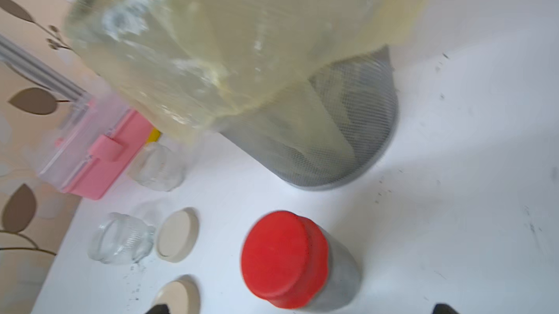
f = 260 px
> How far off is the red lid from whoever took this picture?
203 millimetres.
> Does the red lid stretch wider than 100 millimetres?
No.
